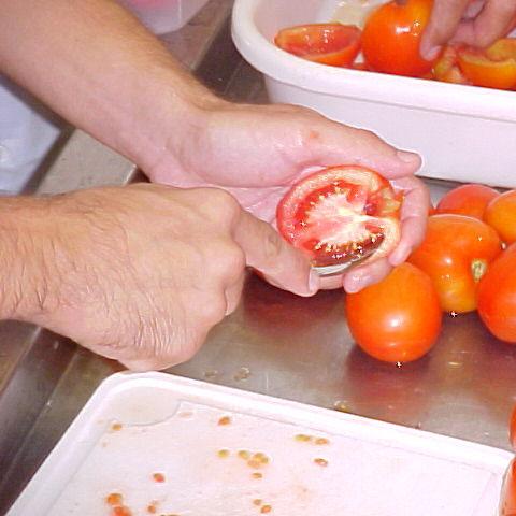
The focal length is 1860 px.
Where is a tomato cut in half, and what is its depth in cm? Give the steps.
Location: (341, 215)
Edges: (277, 217), (398, 214)
Apparent size = sqrt((398 - 277)**2 + (217 - 214)**2) = 121 px
True size ~ 7.0 cm
Depth = focal length * true size / apparent size = 1860 * 7.0 / 121 = 107.6 cm
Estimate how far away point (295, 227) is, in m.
1.08
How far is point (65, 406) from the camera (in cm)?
109.6
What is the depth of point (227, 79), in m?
1.37
